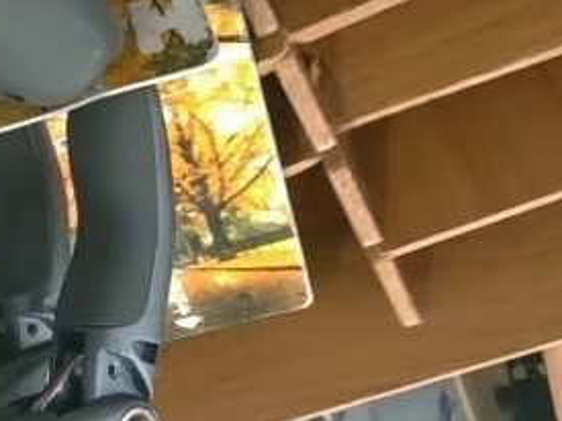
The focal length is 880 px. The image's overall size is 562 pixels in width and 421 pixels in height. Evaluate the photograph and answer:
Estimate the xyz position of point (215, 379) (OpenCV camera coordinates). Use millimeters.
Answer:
(-16, 40, 207)

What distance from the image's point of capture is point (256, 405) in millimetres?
202

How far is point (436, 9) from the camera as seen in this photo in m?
0.168

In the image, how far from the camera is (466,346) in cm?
19.7

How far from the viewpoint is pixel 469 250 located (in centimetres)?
20.5

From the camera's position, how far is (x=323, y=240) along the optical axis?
21.3 centimetres

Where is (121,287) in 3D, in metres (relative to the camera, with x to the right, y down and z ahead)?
(-0.025, 0.012, 0.137)

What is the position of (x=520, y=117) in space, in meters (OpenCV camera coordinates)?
(0.044, -0.018, 0.184)

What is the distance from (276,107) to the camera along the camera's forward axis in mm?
170

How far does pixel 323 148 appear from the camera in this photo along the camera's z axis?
0.532ft

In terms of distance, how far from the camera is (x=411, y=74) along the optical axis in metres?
0.166

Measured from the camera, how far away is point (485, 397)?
2.199 m
